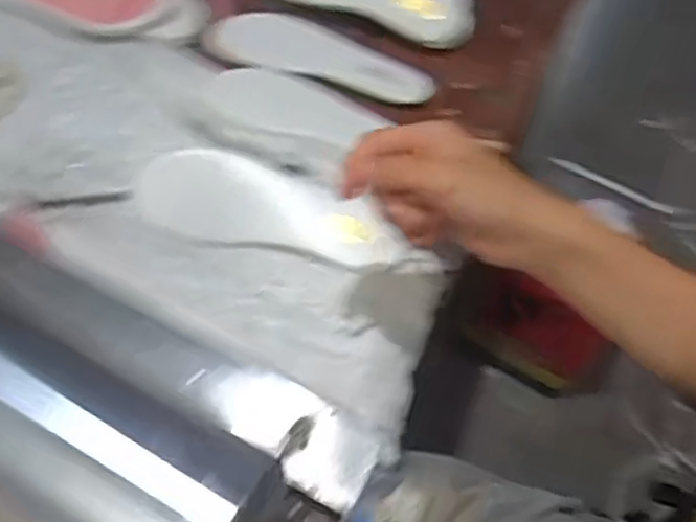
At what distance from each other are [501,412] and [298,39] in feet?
3.037

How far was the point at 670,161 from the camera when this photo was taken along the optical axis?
2.068 m

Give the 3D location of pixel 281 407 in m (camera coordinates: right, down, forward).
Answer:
(-0.025, 0.054, 0.274)

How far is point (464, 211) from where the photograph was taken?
444 mm

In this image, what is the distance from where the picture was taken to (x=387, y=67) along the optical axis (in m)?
0.752

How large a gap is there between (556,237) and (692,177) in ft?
6.046

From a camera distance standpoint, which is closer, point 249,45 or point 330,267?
point 330,267

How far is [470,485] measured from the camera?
0.625 meters

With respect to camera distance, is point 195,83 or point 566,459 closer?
point 195,83

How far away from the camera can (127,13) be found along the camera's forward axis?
753 millimetres

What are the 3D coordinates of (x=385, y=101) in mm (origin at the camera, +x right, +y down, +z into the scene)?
(37, -159, 724)

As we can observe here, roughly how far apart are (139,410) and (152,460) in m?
0.015

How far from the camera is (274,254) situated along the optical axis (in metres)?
0.607

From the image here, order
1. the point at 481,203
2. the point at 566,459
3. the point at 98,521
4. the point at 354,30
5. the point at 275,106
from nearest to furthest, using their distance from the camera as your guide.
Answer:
the point at 98,521, the point at 481,203, the point at 275,106, the point at 354,30, the point at 566,459

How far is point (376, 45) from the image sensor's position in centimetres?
77.7

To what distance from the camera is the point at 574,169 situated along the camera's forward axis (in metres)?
1.343

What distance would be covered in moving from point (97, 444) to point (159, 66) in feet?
1.937

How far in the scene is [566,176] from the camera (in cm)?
132.8

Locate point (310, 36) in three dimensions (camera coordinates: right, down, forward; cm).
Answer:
(-4.1, -24.2, 77.0)

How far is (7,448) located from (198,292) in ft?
1.277

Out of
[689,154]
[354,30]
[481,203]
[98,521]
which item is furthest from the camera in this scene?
[689,154]

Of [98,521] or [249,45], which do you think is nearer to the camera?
[98,521]

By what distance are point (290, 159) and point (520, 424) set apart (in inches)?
37.90
